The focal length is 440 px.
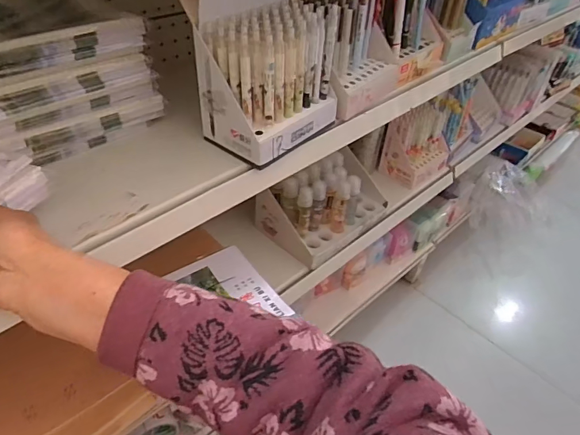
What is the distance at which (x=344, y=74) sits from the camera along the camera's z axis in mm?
603

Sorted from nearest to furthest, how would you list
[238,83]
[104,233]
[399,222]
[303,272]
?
[104,233] → [238,83] → [303,272] → [399,222]

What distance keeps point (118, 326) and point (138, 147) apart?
0.303 m

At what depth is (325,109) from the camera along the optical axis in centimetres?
55.6

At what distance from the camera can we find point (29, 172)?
391 mm

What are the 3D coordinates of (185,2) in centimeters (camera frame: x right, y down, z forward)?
(-10.7, -22.0, 44.9)

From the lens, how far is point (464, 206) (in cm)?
122.9

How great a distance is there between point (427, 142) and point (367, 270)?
0.322 m

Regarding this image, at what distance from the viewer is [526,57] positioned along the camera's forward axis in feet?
3.959

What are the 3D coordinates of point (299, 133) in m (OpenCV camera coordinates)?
(0.011, -0.101, 0.529)

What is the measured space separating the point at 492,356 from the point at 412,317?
0.751ft

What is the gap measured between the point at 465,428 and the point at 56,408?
46.1 centimetres

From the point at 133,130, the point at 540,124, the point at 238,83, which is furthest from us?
the point at 540,124

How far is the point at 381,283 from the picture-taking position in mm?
1082

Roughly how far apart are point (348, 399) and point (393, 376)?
0.033 metres

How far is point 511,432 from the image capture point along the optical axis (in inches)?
44.39

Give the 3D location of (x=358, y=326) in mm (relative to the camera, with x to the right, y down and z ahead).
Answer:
(201, 321, 1294)

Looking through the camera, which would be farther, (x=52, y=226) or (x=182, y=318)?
(x=52, y=226)

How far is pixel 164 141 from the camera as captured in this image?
56.0 centimetres

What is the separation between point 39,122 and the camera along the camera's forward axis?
18.48 inches

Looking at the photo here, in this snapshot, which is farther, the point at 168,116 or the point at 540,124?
the point at 540,124

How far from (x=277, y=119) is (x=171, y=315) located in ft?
0.937

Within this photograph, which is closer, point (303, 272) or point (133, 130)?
point (133, 130)
